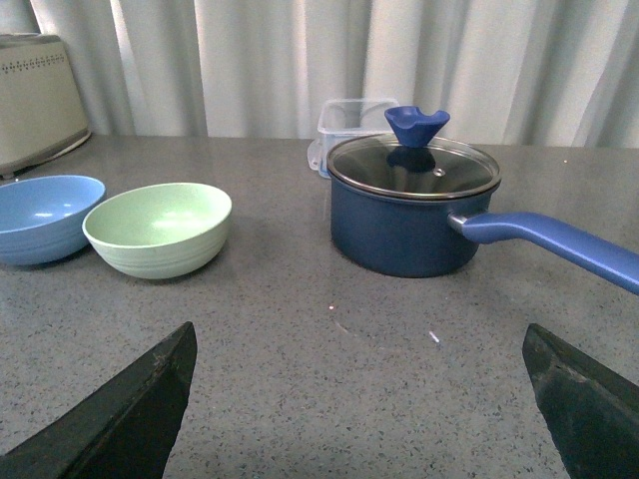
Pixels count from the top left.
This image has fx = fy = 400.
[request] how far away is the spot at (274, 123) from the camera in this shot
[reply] 78.1 cm
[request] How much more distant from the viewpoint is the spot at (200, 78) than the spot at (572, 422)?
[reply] 66.4 cm
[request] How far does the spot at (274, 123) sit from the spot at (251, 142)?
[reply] 6.9 cm
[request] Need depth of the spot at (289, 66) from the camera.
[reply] 71.9 cm
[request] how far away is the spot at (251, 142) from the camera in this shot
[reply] 74.7 cm
